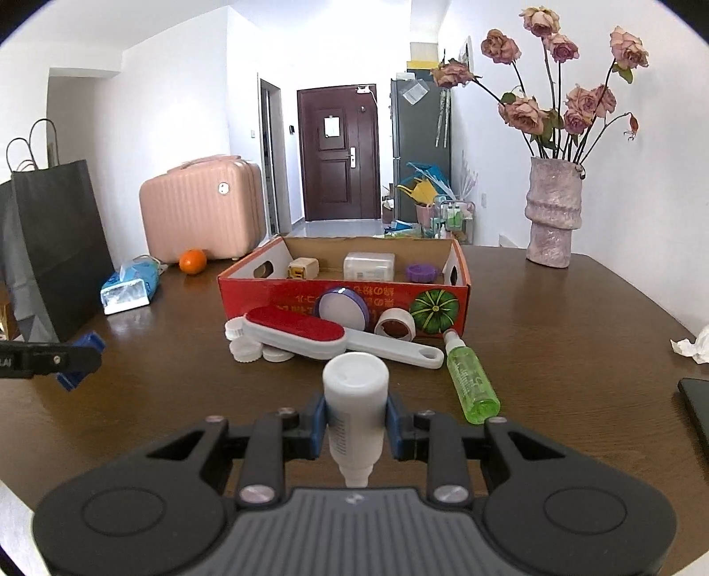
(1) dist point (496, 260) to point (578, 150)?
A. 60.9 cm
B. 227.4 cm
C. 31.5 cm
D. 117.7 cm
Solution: C
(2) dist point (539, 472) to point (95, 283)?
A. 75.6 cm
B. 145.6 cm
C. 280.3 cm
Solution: A
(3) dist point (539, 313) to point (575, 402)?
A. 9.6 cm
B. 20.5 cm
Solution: B
